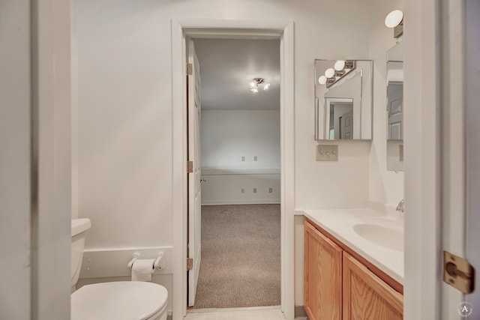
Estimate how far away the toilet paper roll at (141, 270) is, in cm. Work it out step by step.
Edges: (131, 270), (153, 270)
Actual size ≈ 14.2 cm
Size in pixels = 153 − 131 = 22 px
Focal length ≈ 210 px
Depth = focal length × actual size ÷ size in pixels = 210 × 14.2 ÷ 22 = 135.5 cm
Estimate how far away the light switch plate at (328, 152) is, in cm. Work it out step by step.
Edges: (316, 152), (338, 152)
Actual size ≈ 16.0 cm
Size in pixels = 338 − 316 = 22 px
Depth = focal length × actual size ÷ size in pixels = 210 × 16.0 ÷ 22 = 152.7 cm
